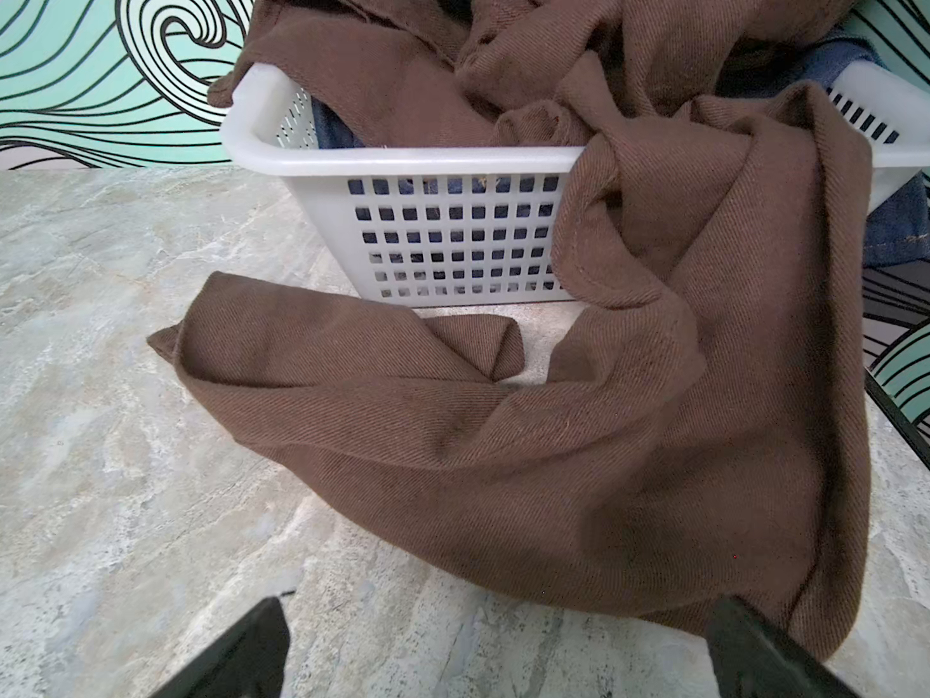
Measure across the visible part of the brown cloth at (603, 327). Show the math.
True span: about 29.3 cm
Edge pixels: (174, 326), (859, 328)
Span in pixels = sqrt((859 - 174)^2 + (328 - 326)^2) = 685 px
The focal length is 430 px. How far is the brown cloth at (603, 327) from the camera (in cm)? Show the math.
Depth = focal length * true span / span in pixels = 430 * 29.3 / 685 = 18.4 cm
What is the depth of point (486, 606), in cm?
16.7
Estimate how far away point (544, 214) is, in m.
0.206
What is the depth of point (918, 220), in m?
0.276
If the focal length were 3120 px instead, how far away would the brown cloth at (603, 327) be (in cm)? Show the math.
Depth = focal length * true span / span in pixels = 3120 * 29.3 / 685 = 133.5 cm
